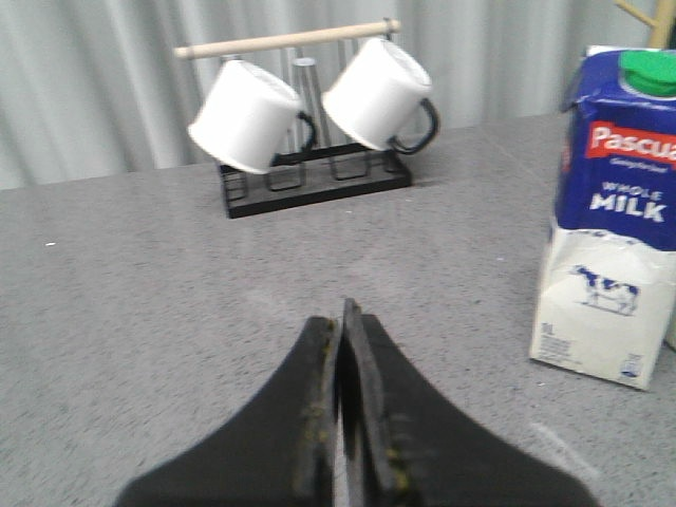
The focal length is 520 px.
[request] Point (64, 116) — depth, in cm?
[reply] 68.2
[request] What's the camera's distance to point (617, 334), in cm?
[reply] 32.2
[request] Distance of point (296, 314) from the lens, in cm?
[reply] 44.2
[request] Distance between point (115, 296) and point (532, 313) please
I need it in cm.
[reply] 37.2
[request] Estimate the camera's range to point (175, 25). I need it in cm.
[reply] 65.0
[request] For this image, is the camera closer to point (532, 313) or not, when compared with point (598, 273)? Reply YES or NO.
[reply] NO
